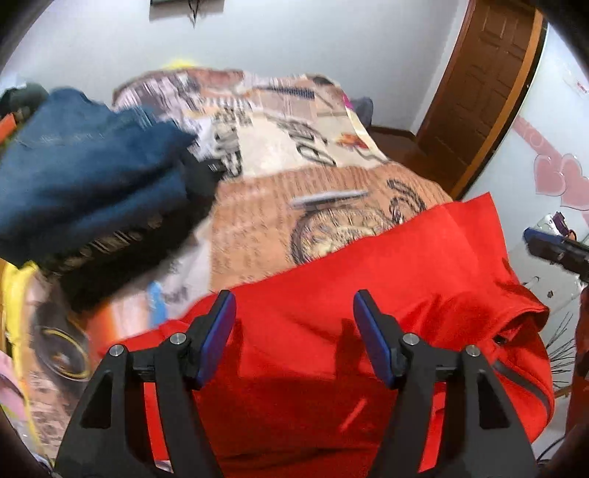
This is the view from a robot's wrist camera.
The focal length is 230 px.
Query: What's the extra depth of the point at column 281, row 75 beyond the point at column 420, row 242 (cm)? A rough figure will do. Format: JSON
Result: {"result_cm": 99}
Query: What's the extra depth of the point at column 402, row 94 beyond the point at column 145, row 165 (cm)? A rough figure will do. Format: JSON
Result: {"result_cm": 141}
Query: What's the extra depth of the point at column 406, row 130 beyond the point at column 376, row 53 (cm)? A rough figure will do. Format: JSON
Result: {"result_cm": 76}
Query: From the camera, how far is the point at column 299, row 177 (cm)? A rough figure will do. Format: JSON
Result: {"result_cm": 31}
